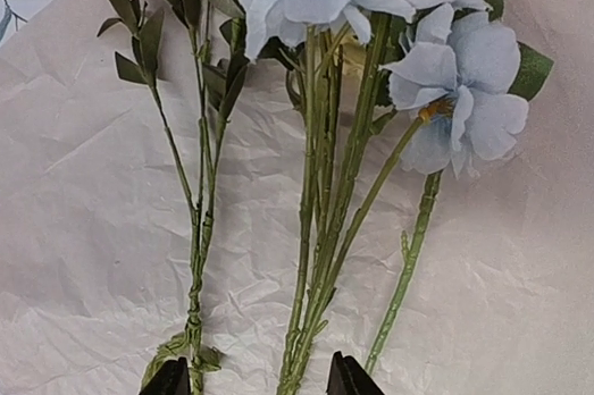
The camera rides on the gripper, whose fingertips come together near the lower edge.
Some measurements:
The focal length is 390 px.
[INFO] gripper approach offset of the paper near [60, 209]: 137 millimeters
[INFO] the paper near [60, 209] L/R of the gripper: left
